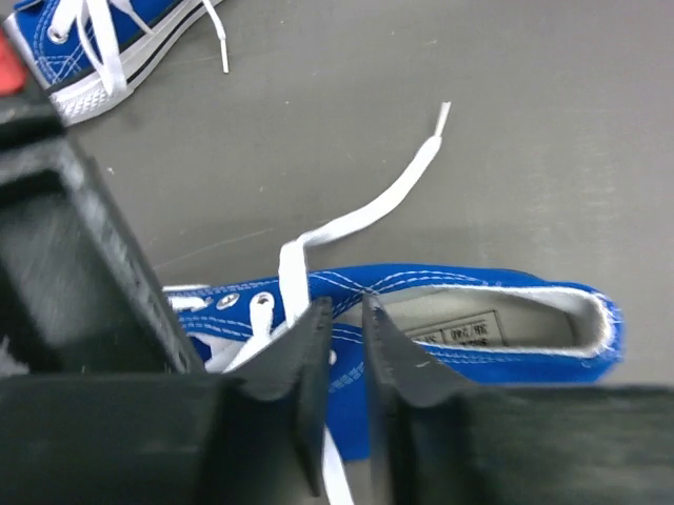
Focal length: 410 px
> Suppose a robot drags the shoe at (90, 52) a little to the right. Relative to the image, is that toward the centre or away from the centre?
toward the centre
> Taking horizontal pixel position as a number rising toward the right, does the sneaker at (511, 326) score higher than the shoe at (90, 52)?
yes
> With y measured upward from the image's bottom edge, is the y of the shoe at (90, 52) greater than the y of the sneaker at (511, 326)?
yes
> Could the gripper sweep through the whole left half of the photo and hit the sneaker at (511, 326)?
no
